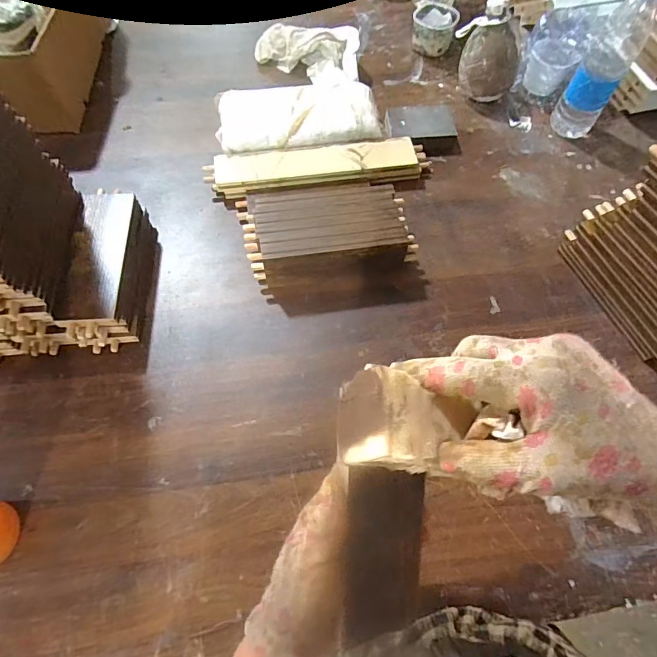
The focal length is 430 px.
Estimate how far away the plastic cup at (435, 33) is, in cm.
73.1
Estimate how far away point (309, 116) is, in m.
0.604
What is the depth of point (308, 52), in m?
0.683
